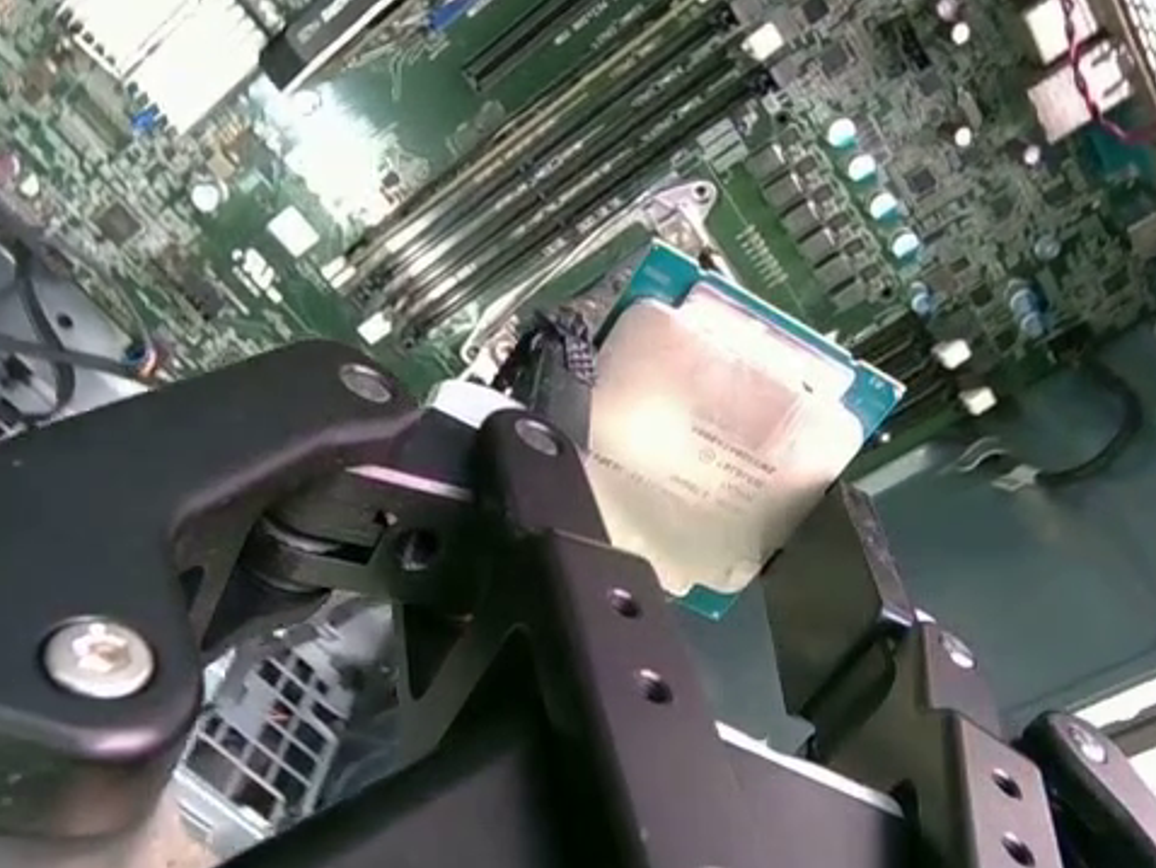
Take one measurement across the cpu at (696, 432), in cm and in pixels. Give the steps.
Physical size: about 4.2 cm
Edge pixels: (595, 370), (813, 505)
Apparent size = sqrt((813 - 595)^2 + (505 - 370)^2) = 256 px
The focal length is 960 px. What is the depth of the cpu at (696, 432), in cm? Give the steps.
Distance = focal length * physical size / apparent size = 960 * 4.2 / 256 = 15.8 cm
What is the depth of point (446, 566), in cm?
11.0
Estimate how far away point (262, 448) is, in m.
0.091
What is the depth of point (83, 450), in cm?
8.0
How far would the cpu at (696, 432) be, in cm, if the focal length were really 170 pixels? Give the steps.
Distance = focal length * physical size / apparent size = 170 * 4.2 / 256 = 2.8 cm
